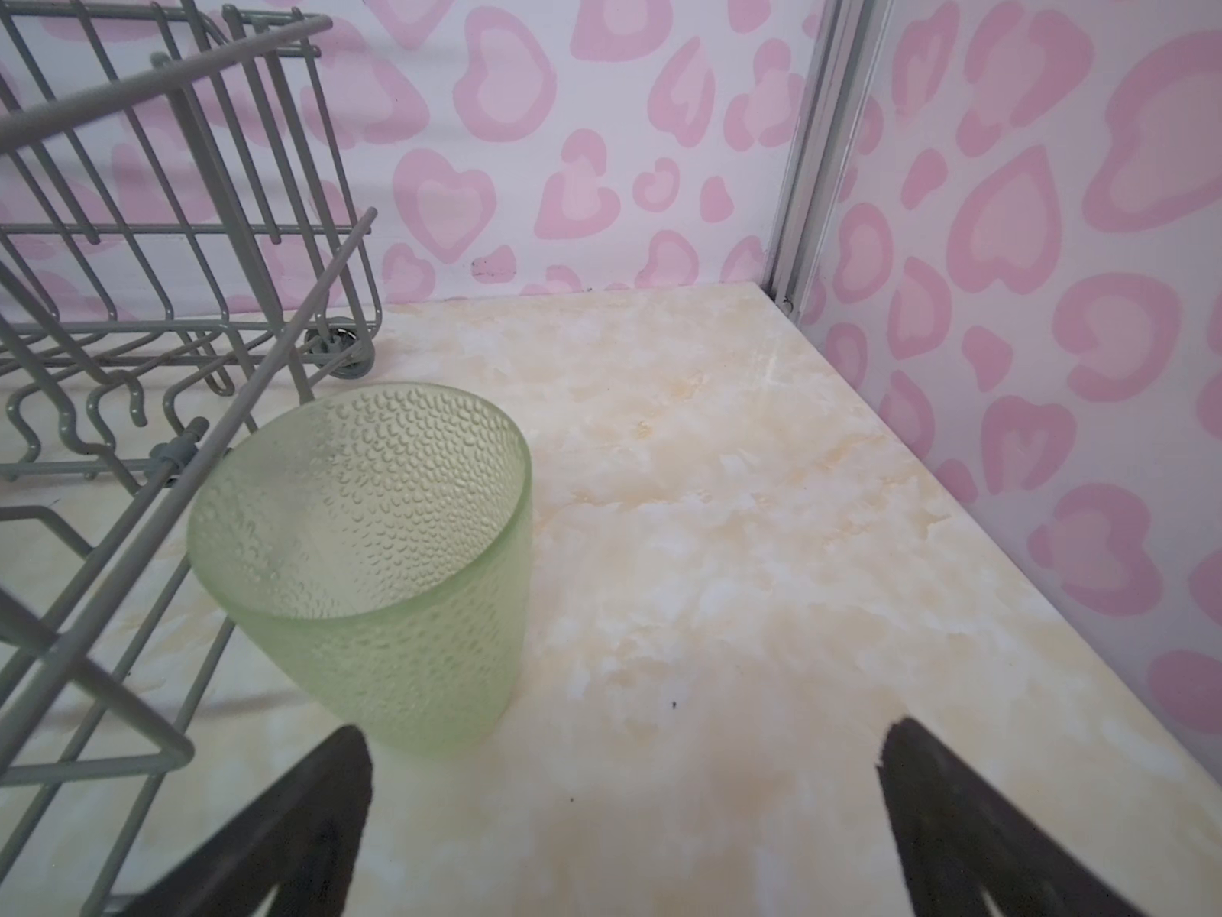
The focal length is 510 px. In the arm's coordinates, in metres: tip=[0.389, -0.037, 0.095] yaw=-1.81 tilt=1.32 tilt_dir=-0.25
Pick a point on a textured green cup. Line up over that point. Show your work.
Textured green cup: pixel (359, 523)
Where the gripper would land: (607, 883)
Gap right in the picture ≈ -0.082 m
Gap up in the picture ≈ 0.075 m
Picture right, in the arm's axes = (cos(yaw), sin(yaw)) = (cos(-1.81), sin(-1.81)) = (-0.237, -0.972)
Picture up, in the arm's axes = (-sin(yaw), cos(yaw)) = (0.972, -0.237)
Move = gap right × picture right + gap up × picture up = -0.082 × (-0.237, -0.972) + 0.075 × (0.972, -0.237) = (0.092, 0.062) m
Goal = tip + move = (0.389, -0.037) + (0.092, 0.062) = (0.481, 0.025) m
Length of the move = √(0.092² + 0.062²) = 0.111 m
Lined up already (within 0.02 m)? 0.111 ≥ 0.02, so no
